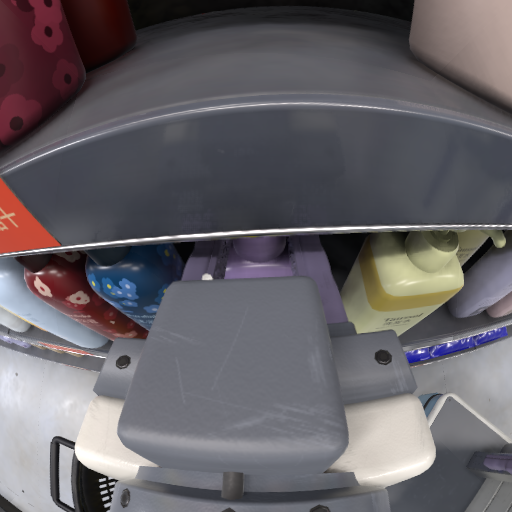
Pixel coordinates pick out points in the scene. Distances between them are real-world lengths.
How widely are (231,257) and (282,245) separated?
0.03m

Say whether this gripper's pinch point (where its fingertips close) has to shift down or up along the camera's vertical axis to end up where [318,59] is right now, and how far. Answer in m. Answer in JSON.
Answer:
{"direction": "up", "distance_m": 0.035}

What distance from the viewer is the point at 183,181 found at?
61mm

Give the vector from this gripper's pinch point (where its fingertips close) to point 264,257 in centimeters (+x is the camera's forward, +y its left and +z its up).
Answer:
(-1.5, -0.3, -2.5)

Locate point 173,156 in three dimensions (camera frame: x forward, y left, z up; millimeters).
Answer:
(54, 19, 23)

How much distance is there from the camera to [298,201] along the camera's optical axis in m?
0.07

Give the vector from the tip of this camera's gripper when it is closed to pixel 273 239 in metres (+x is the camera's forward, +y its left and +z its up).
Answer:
(-0.026, -0.008, -0.015)

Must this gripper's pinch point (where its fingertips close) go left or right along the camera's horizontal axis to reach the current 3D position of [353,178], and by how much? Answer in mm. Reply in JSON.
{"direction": "right", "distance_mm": 23}

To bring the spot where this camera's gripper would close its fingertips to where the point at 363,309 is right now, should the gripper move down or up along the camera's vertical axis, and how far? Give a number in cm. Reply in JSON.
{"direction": "down", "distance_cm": 6.5}

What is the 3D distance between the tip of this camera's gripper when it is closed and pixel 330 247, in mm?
230

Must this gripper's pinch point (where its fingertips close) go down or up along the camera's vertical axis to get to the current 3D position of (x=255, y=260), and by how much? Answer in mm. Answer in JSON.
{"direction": "down", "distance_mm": 27}

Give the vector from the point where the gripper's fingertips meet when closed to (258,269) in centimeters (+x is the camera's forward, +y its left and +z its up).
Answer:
(-1.0, 0.0, -3.2)

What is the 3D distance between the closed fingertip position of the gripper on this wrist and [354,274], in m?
0.10

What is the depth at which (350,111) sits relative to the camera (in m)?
0.04

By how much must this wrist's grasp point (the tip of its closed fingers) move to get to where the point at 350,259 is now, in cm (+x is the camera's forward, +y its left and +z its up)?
(18.9, -13.5, -2.9)

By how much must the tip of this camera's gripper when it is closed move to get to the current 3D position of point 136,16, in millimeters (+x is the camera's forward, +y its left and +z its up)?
(92, 196, 366)

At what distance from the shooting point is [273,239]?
14.1 cm

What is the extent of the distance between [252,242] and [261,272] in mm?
25

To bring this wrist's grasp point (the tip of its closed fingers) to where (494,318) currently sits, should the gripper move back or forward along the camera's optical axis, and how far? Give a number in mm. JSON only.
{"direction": "forward", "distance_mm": 108}
